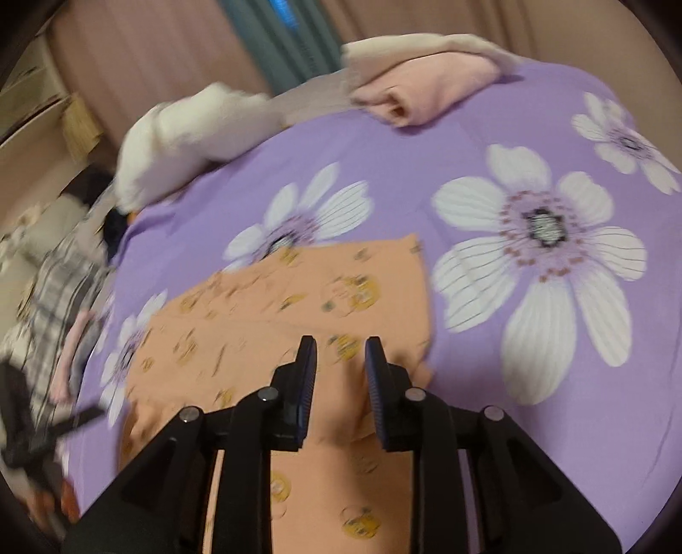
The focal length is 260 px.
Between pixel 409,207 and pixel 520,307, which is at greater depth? Pixel 409,207
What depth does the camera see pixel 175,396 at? 8.7in
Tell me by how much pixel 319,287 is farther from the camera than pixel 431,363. 3.0in
